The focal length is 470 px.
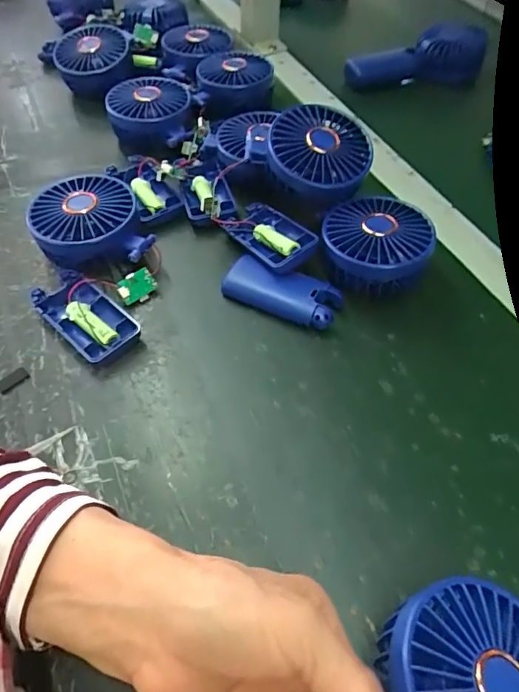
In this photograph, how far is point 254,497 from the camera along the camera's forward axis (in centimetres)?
29.4

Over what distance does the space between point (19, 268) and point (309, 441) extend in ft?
0.950

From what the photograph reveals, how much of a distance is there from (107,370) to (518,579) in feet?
0.970

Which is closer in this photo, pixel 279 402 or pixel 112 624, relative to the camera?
pixel 112 624

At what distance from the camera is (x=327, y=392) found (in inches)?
13.50

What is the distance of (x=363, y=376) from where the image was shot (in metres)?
0.347

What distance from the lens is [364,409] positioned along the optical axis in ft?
1.083

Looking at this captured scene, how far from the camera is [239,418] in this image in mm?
328

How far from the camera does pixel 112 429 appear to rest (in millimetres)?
323

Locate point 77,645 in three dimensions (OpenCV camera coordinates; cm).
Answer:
(-7.5, 12.3, 19.5)

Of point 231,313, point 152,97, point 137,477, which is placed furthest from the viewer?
point 152,97

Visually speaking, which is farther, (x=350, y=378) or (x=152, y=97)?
(x=152, y=97)

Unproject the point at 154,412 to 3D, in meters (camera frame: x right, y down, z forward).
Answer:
(-0.073, 0.047, 0.331)

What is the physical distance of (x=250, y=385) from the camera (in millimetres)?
345

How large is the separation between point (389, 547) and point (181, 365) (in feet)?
0.608

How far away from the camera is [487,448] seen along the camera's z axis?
0.315 metres

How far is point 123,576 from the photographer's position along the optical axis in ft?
0.630

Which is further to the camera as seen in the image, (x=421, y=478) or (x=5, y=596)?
(x=421, y=478)

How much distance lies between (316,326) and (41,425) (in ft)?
0.687

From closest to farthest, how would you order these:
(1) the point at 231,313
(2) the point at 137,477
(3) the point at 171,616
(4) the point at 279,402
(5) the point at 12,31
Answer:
(3) the point at 171,616, (2) the point at 137,477, (4) the point at 279,402, (1) the point at 231,313, (5) the point at 12,31

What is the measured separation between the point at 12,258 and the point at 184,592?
34.3cm

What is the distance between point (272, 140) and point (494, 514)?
0.324 metres

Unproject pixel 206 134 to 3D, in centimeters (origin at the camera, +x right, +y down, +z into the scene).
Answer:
(-5.4, -21.5, 48.1)
